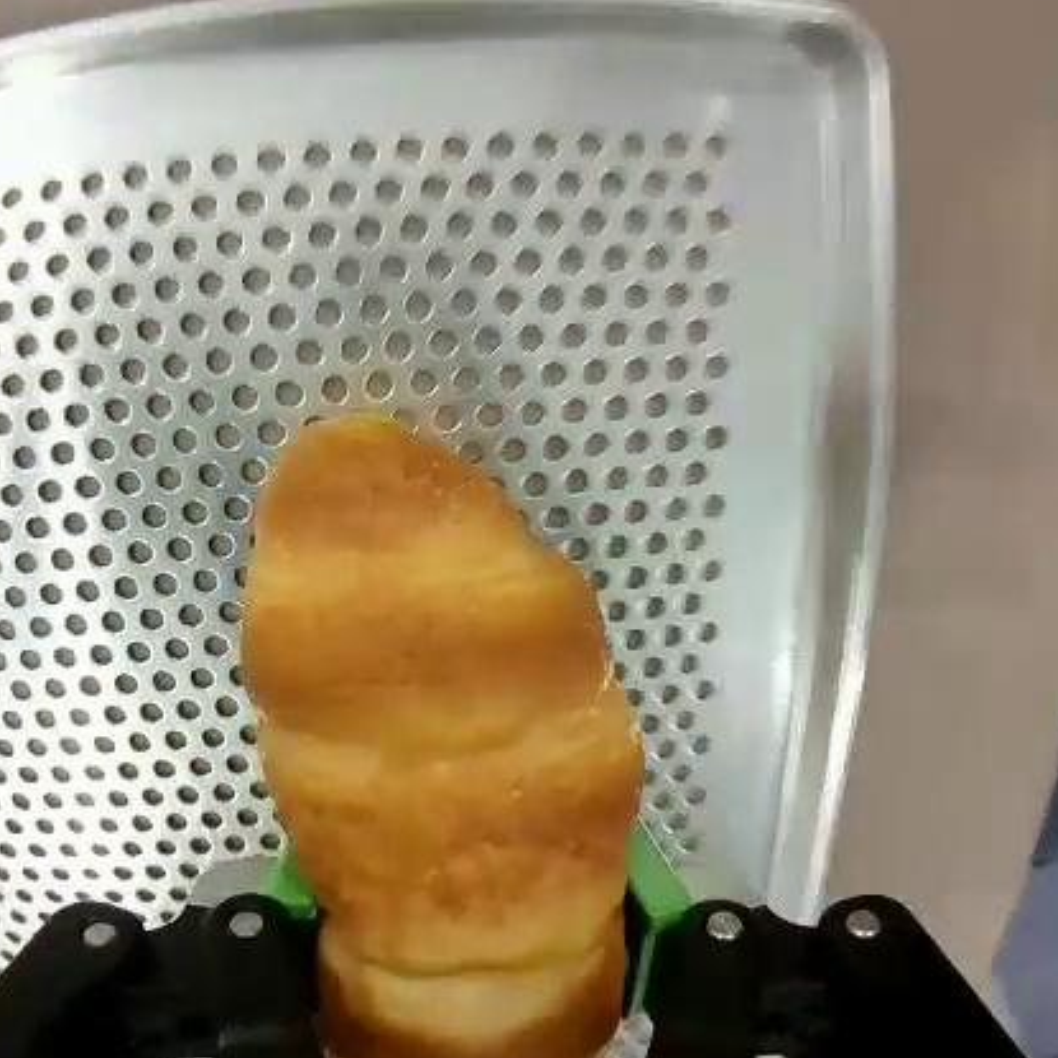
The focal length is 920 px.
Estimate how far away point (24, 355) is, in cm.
15.6
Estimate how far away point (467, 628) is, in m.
0.099
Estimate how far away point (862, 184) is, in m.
0.152
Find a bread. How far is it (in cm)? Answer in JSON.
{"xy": [452, 755], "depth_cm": 9.9}
